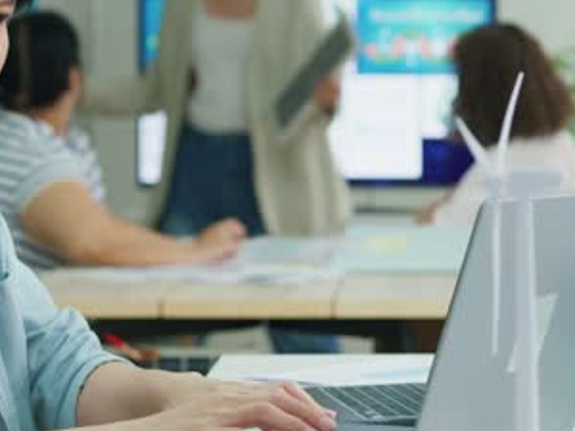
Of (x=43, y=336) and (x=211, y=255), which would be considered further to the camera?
(x=211, y=255)

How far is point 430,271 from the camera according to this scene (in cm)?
325

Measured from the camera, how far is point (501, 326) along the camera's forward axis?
1367 mm

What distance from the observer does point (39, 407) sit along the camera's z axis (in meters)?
1.90

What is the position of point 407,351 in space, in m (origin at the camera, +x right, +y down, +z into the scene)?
(0.23, 0.26, 3.11)

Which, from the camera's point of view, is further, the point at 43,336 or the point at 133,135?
the point at 133,135

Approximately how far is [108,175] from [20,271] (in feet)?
16.5

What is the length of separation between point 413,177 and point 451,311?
5.01 metres

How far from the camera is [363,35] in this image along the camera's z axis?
6.33 metres

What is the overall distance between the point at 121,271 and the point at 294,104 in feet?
4.23

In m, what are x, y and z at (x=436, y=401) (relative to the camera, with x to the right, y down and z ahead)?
(0.12, 0.15, 1.32)

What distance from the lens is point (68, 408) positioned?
72.9 inches

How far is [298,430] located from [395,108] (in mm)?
4846

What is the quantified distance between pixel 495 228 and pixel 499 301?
9cm

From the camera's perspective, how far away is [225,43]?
479 centimetres

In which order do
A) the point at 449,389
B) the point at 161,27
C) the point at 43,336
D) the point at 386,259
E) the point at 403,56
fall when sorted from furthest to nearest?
the point at 403,56 → the point at 161,27 → the point at 386,259 → the point at 43,336 → the point at 449,389

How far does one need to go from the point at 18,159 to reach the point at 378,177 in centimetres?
310

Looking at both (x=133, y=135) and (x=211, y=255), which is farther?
(x=133, y=135)

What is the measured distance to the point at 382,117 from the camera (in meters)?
6.32

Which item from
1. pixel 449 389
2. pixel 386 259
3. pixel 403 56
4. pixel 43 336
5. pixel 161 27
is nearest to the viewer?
pixel 449 389

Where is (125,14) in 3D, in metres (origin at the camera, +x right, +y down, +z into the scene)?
(-0.68, -0.85, 6.88)

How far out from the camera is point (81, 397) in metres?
1.85

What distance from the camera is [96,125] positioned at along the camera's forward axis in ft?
22.8
